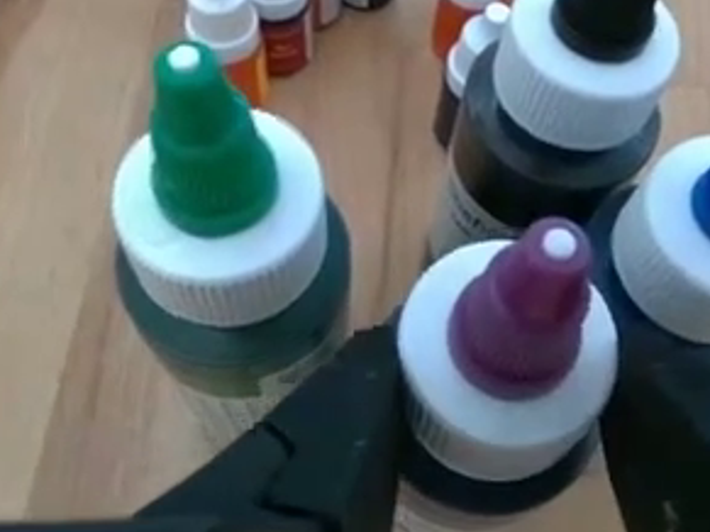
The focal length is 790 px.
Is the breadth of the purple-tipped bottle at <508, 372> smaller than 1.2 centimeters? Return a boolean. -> false
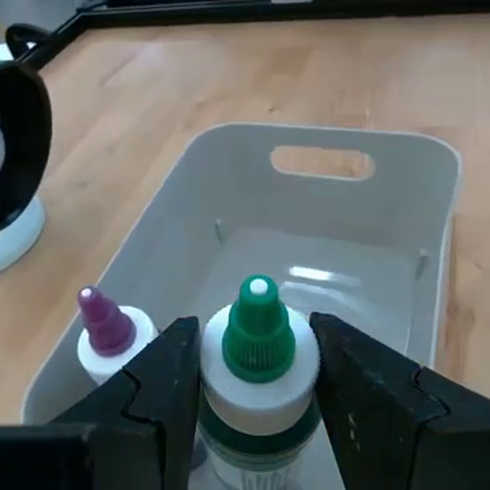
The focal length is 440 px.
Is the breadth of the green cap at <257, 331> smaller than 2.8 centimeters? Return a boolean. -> true
